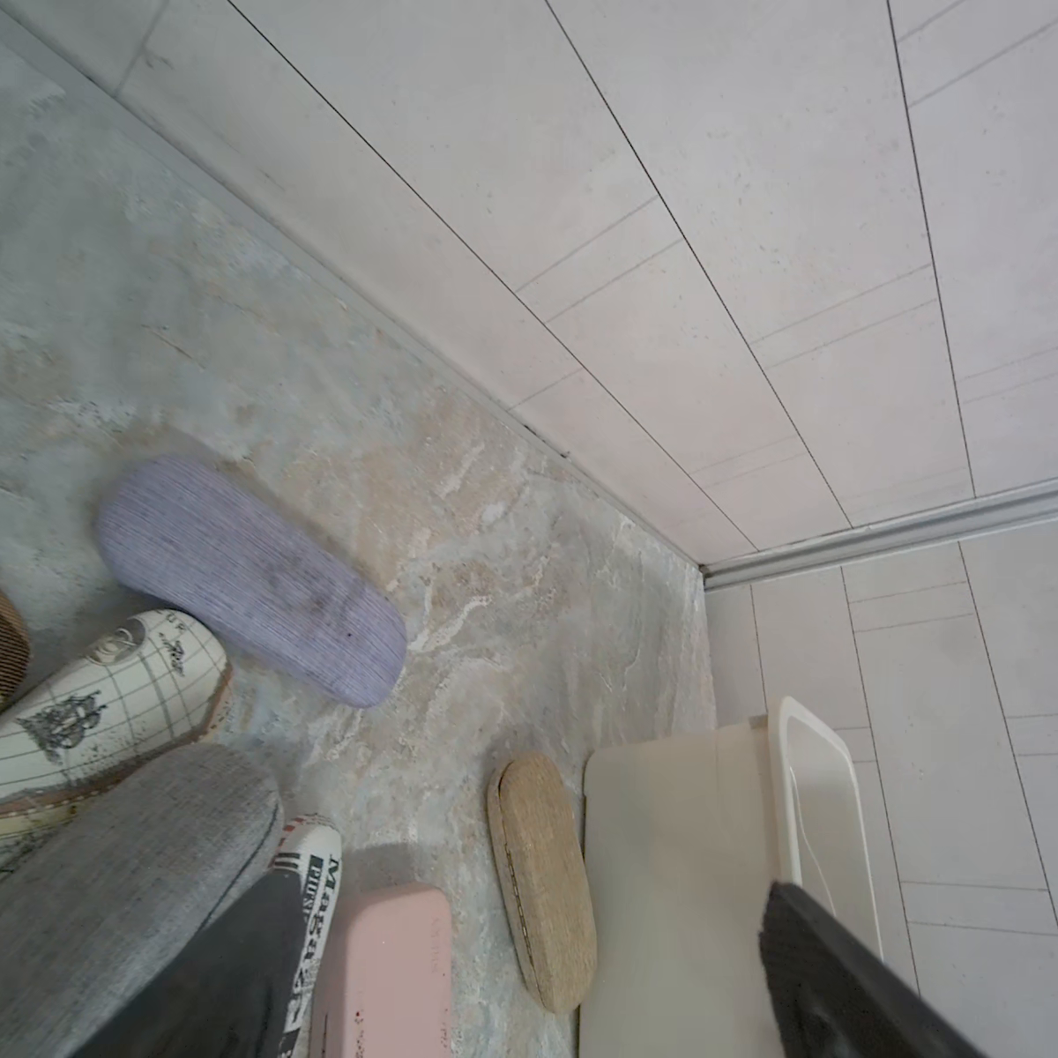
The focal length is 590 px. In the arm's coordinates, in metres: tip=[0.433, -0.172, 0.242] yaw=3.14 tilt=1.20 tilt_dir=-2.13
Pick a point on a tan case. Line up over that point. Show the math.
Tan case: pixel (532, 821)
Where the gripper would land: (142, 875)
Gap right in the picture ~ 0.243 m
Gap up in the picture ~ 0.021 m
Picture right, in the arm's axes = (cos(yaw), sin(yaw)) = (cos(3.14), sin(3.14)) = (-1.000, 0.002)
Picture up, in the arm's axes = (-sin(yaw), cos(yaw)) = (-0.002, -1.000)
Move = gap right * picture right + gap up * picture up = 0.243 * (-1.000, 0.002) + 0.021 * (-0.002, -1.000) = (-0.243, -0.021) m
New position = tip + move = (0.433, -0.172) + (-0.243, -0.021) = (0.190, -0.193) m
Distance to move = sqrt((-0.243)**2 + (-0.021)**2) = 0.244 m
Lined up before the move (within 0.02 m)? 0.244 >= 0.02, so no
